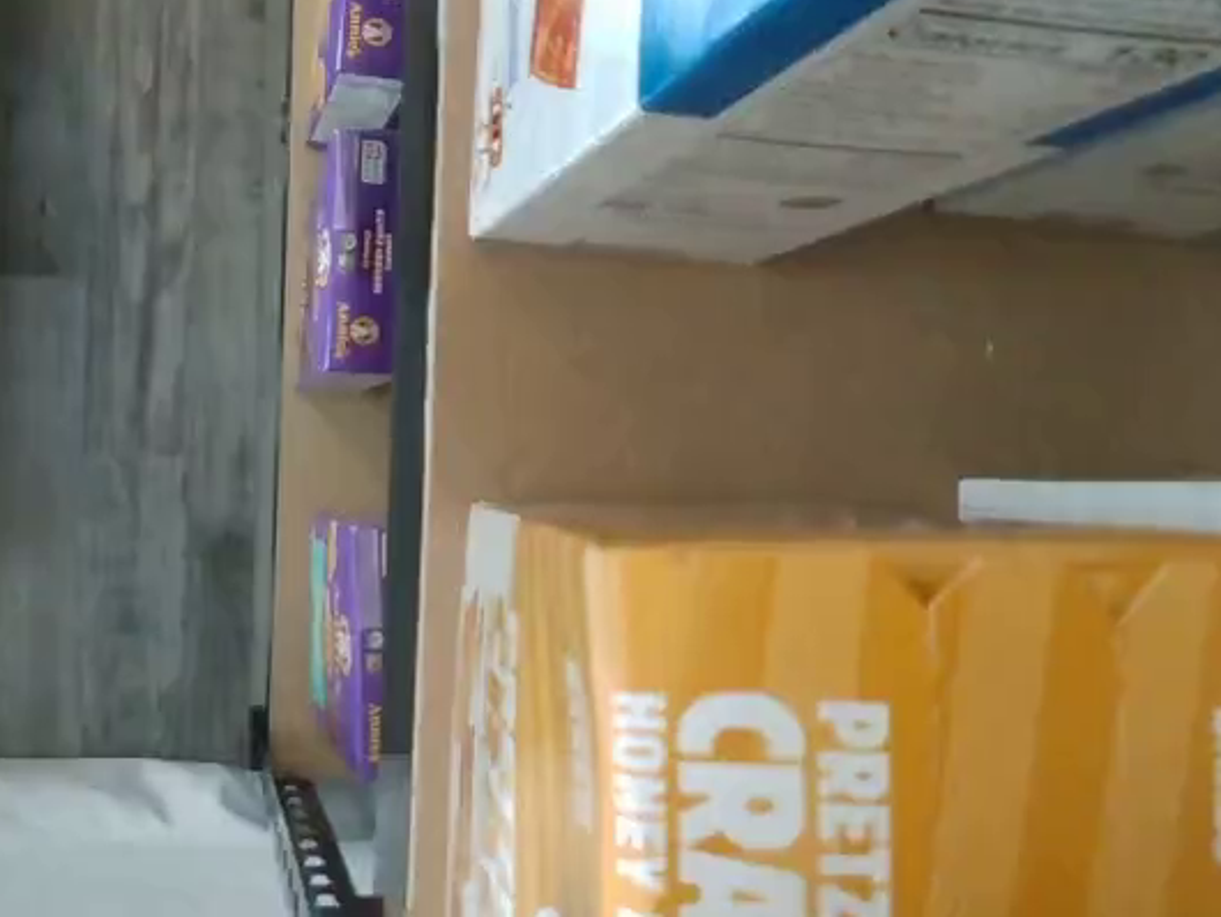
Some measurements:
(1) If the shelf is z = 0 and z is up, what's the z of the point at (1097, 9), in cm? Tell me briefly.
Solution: Relative to the shelf, the height of the point at (1097, 9) is 19.2 centimetres.
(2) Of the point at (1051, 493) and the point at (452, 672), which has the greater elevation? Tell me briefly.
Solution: The one that's higher is the point at (1051, 493).
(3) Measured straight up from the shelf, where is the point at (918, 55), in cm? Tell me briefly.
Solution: Measured up from the shelf, the point at (918, 55) is at 17.0 centimetres.
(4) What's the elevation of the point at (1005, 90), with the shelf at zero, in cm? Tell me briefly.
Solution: Relative to the shelf, the height of the point at (1005, 90) is 16.0 centimetres.
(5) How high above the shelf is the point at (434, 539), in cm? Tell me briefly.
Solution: Measured up from the shelf, the point at (434, 539) is at 0.0 centimetres.
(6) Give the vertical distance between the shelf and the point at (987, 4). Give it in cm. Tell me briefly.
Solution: Relative to the shelf, the height of the point at (987, 4) is 18.9 centimetres.
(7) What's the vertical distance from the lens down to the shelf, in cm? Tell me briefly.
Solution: The lens's height over the shelf is 32.6 centimetres.
